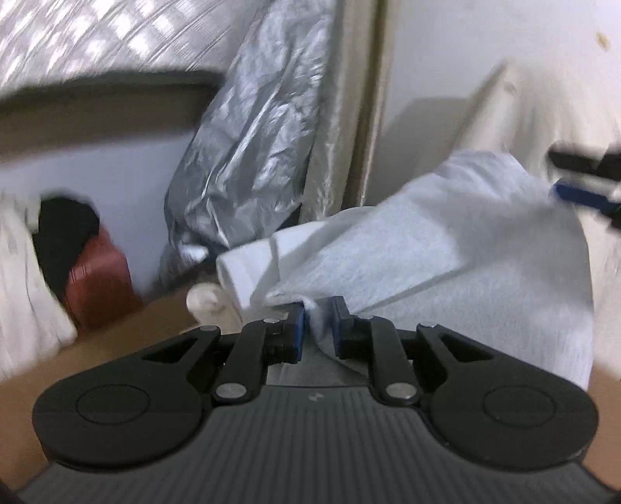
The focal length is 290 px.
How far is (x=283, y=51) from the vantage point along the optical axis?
69.0 centimetres

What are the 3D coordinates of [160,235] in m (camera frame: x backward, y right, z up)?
(-0.711, -0.418, 0.040)

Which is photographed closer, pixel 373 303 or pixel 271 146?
pixel 373 303

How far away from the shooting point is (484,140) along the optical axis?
0.612 meters

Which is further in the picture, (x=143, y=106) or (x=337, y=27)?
(x=337, y=27)

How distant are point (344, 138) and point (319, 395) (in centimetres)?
90.7

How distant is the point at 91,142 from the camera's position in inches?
18.31

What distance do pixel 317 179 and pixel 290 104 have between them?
0.244m

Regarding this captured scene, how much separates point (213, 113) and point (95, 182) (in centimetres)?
34.8

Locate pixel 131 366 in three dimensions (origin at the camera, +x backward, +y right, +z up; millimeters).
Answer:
(-63, -50, -32)

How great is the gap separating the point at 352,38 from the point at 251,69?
0.352 m

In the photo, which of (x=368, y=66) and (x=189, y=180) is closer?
(x=189, y=180)

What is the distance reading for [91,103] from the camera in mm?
360

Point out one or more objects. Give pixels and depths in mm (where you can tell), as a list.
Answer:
- red-brown box [97,282]: 355 mm
- light grey garment [445,239]
- wall [445,58]: 801 mm

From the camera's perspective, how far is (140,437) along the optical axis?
0.042 meters

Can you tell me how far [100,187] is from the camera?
526 millimetres

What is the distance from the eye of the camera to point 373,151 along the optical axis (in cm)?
96.1

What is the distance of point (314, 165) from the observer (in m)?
0.871
